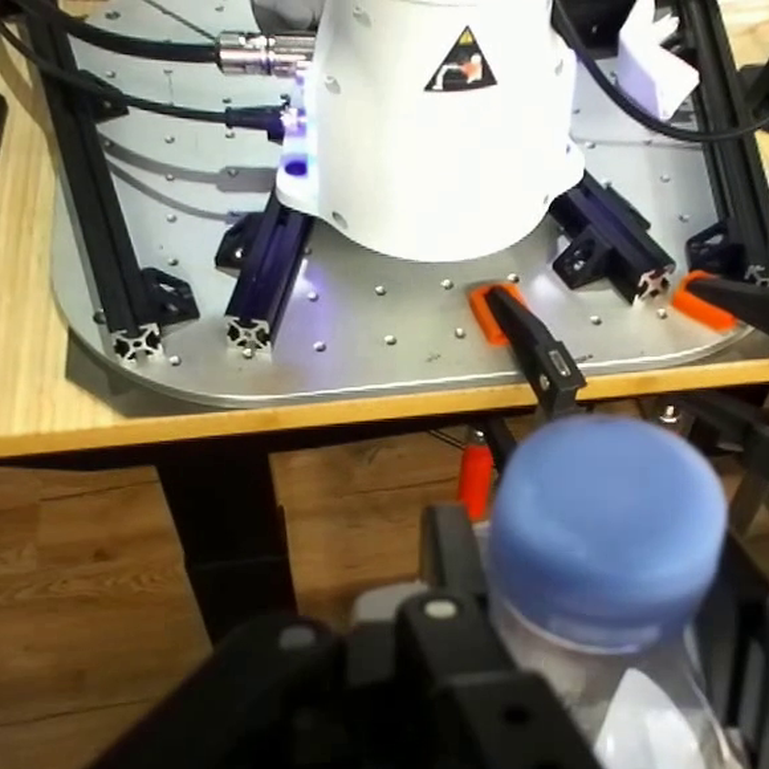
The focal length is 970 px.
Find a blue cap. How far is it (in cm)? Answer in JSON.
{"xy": [610, 495], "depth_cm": 15.1}
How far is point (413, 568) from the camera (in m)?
1.50
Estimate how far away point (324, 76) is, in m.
0.51
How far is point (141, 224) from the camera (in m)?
0.60
